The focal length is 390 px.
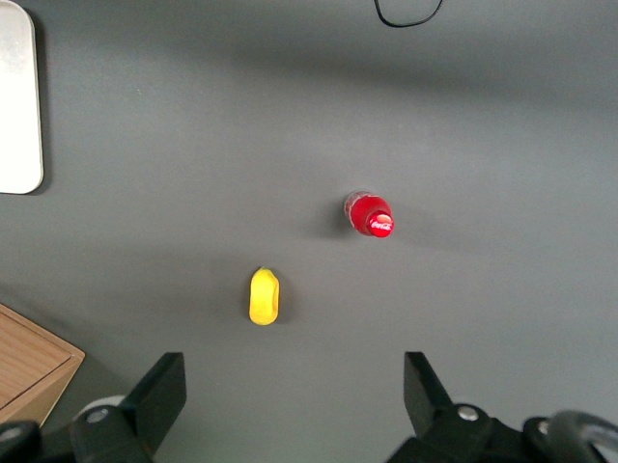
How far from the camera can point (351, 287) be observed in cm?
62.2

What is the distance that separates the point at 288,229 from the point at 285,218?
0.017 meters

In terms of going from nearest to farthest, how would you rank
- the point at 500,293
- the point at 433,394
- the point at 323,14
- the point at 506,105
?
the point at 433,394 → the point at 323,14 → the point at 506,105 → the point at 500,293

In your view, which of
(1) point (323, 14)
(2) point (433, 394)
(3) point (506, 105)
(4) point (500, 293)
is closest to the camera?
(2) point (433, 394)

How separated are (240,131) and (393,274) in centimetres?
32.6

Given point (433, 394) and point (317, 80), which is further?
point (317, 80)

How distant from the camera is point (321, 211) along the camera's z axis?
59.4 centimetres

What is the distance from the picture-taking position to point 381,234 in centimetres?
46.9

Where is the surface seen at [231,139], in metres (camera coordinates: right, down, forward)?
(-0.124, -0.132, 0.566)

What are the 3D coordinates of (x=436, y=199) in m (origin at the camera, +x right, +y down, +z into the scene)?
(0.191, -0.046, 0.600)

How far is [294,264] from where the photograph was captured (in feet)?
1.999

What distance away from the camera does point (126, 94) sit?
54.8 cm

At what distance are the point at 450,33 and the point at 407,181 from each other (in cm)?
21.9

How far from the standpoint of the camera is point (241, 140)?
567 mm

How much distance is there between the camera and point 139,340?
0.625m

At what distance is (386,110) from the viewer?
22.47 inches

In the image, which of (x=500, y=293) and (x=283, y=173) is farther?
(x=500, y=293)

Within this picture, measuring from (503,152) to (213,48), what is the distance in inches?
17.93

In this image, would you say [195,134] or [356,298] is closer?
[195,134]

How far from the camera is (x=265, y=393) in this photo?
65.4cm

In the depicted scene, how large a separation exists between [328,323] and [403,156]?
0.963 feet

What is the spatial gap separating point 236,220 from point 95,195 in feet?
0.687

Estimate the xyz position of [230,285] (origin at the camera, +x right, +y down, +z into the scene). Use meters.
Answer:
(-0.135, 0.092, 0.611)
